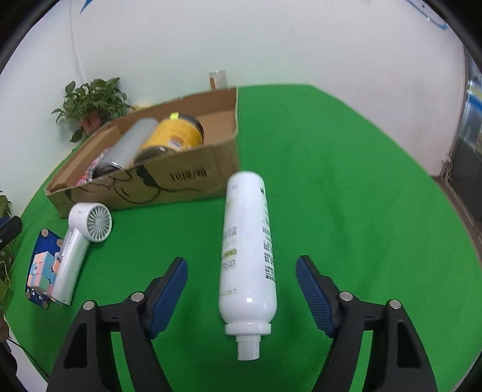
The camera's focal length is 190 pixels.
**Question:** How wide is the white bottle, for grasping purposes?
[A] 7.3cm
[B] 12.8cm
[C] 22.6cm
[D] 4.1cm
**Answer:** [D]

**Question:** how far is it the hair dryer @ (89, 219) to the white bottle @ (246, 285)
[A] 31.9cm
[B] 22.0cm
**Answer:** [B]

**Question:** how far away is the cardboard box from the camera in this shot
[A] 21.0cm
[B] 30.9cm
[C] 45.7cm
**Answer:** [A]

